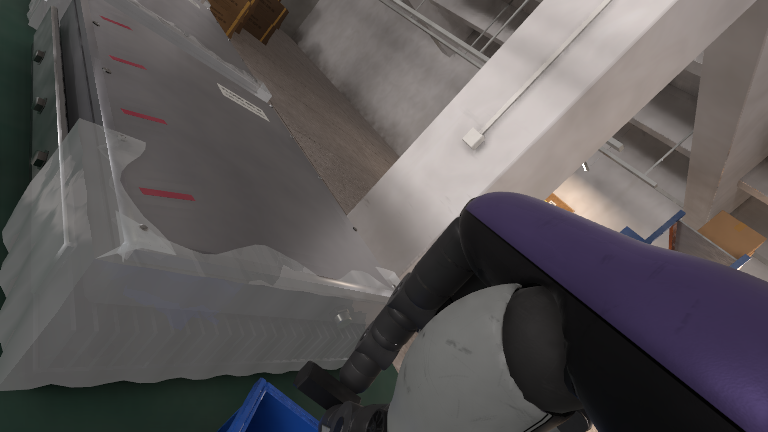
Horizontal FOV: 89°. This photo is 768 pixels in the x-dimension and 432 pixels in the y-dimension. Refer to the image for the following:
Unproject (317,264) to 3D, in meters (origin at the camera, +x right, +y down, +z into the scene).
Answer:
(-0.074, 0.054, 0.435)

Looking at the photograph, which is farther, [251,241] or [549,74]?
[549,74]

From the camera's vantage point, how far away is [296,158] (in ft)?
2.242

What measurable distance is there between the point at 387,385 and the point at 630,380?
0.557 metres

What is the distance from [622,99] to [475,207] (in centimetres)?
242.3

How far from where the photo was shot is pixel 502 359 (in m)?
0.119

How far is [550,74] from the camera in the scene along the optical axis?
6.710 ft

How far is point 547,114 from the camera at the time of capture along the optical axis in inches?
78.48

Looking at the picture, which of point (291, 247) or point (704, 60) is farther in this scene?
point (704, 60)

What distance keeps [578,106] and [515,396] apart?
2.172 m

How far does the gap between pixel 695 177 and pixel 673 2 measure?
4.411 metres

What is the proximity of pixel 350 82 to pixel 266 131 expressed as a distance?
13.676 m

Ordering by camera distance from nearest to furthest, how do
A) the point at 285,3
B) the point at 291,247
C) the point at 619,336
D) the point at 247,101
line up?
the point at 619,336, the point at 291,247, the point at 247,101, the point at 285,3

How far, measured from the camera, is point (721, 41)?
2920 millimetres

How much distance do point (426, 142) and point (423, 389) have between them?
2.311 m

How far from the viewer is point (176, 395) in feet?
1.139

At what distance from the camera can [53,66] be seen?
0.438 m

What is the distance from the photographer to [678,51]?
2.118 m

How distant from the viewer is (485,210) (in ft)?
0.607

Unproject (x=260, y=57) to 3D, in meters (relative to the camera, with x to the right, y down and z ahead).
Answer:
(-2.214, -2.842, 7.031)

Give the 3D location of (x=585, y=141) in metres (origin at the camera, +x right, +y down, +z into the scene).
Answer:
(1.167, -0.431, 2.271)

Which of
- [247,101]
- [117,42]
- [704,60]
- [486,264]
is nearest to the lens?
[486,264]
